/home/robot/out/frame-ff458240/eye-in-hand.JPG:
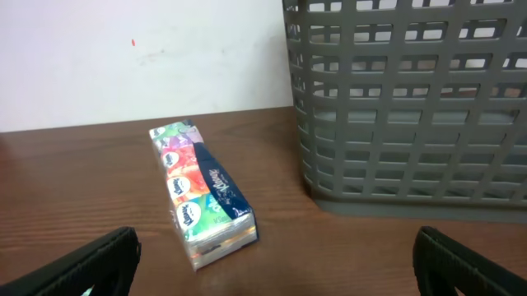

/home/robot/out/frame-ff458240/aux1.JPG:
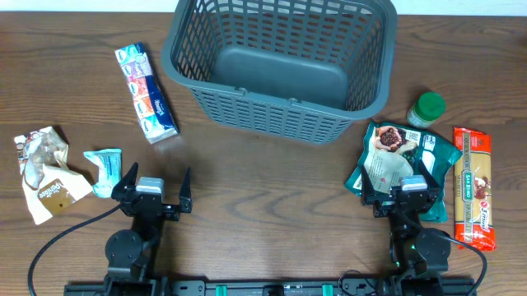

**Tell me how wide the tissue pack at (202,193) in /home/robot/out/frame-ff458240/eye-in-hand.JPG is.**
6.9 cm

